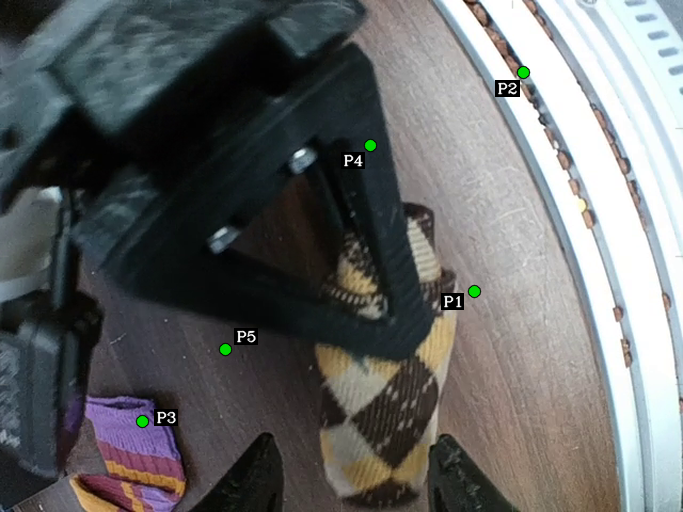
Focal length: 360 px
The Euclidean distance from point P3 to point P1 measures 8 in.
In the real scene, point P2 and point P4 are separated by 5 in, point to point.
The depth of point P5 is 7 in.
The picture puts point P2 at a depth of 5 in.
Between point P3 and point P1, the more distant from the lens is point P3.
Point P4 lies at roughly 3 in from the camera.
